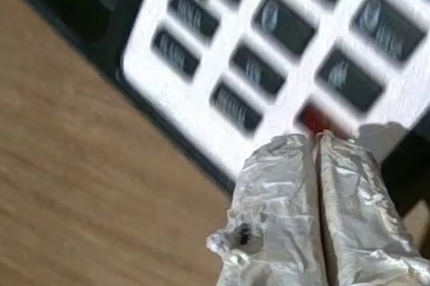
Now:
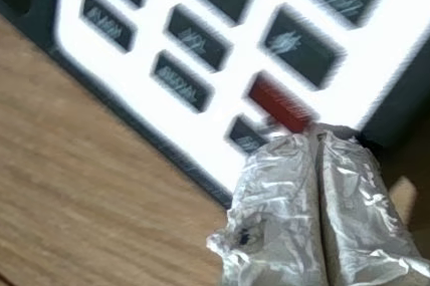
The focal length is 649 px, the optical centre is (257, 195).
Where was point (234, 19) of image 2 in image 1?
[296, 54]
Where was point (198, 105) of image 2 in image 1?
[249, 128]
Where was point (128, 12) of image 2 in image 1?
[197, 44]
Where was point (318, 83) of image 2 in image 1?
[365, 111]
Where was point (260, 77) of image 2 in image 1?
[310, 103]
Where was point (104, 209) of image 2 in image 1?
[124, 233]
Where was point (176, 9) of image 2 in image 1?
[242, 43]
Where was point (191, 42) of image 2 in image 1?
[251, 72]
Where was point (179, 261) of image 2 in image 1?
[192, 285]
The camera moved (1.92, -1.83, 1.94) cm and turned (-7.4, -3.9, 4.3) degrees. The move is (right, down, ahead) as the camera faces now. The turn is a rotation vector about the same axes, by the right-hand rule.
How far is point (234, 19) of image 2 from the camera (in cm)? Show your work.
In image 1: (296, 54)
Lens distortion: small
Without the rotation = (296, 54) rotated by (7.4, 3.9, -4.3) degrees = (329, -42)
Parallax in x = 329 − 234 = 95 px
Pixels from centre = 329 − 257 = 72 px
Depth = (focal length × move right − pixels from centre × move ahead) / parallax = (649 × 1.92 − 72 × 1.94) / 95 = (1246.08 − 139.68) / 95 = 1106.4 / 95 = 11.6 cm
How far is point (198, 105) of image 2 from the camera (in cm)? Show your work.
In image 1: (249, 128)
Lens distortion: small
Without the rotation = (249, 128) rotated by (7.4, 3.9, -4.3) degrees = (285, 41)
Parallax in x = 285 − 198 = 87 px
Pixels from centre = 285 − 257 = 28 px
Depth = (focal length × move right − pixels from centre × move ahead) / parallax = (649 × 1.92 − 28 × 1.94) / 87 = (1246.08 − 54.32) / 87 = 1191.76 / 87 = 13.7 cm
